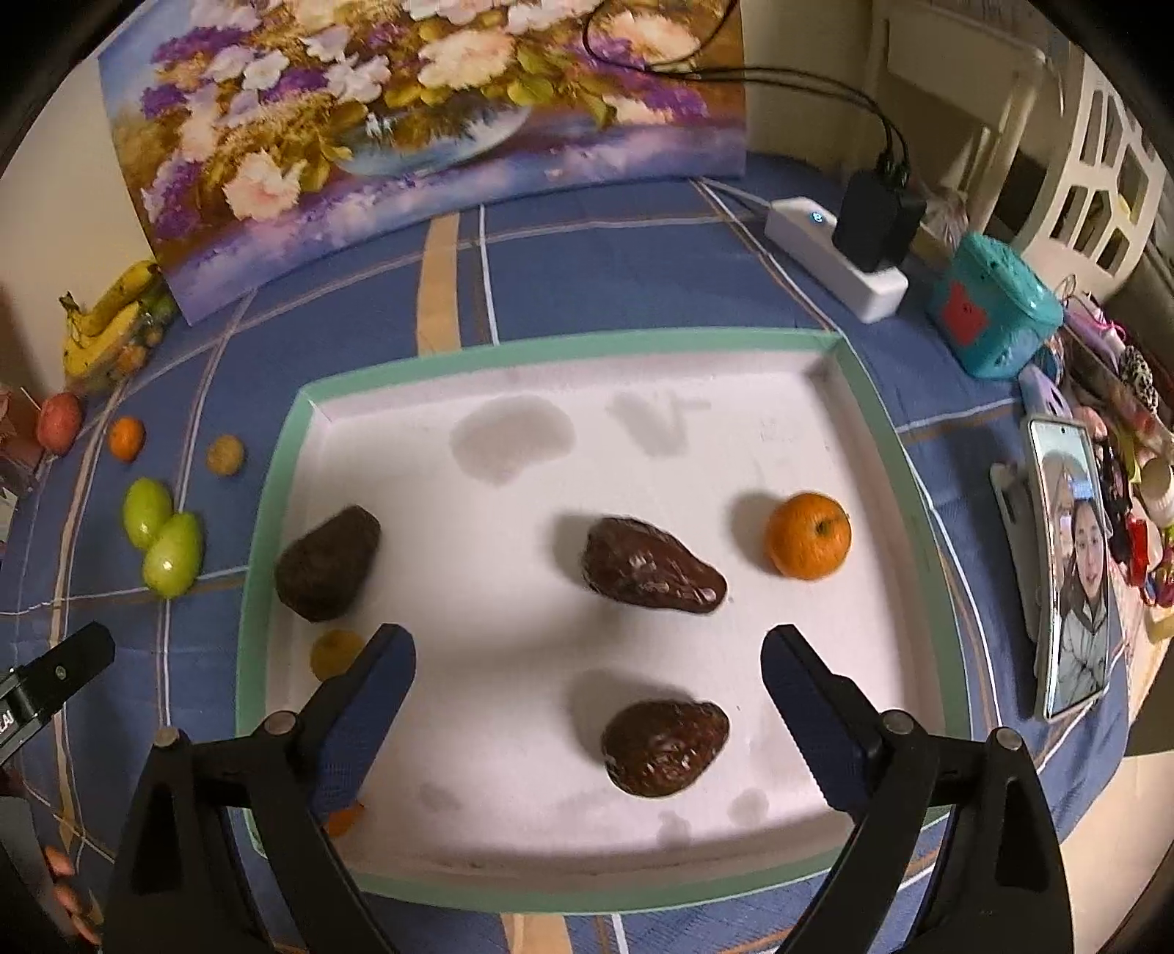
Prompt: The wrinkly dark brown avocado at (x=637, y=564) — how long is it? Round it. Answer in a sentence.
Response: Physically, the wrinkly dark brown avocado at (x=637, y=564) is about 5 cm in length.

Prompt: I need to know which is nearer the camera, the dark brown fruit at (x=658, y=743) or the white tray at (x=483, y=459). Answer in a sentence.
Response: Comparing how far the dark brown fruit at (x=658, y=743) and the white tray at (x=483, y=459) are from the camera, the nearer is the dark brown fruit.

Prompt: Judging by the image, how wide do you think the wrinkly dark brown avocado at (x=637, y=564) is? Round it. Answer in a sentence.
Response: The physical width of the wrinkly dark brown avocado at (x=637, y=564) comes out to 3 cm.

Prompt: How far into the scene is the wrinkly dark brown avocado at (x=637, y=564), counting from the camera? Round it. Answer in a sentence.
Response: The distance from the camera to the wrinkly dark brown avocado at (x=637, y=564) is 15 cm.

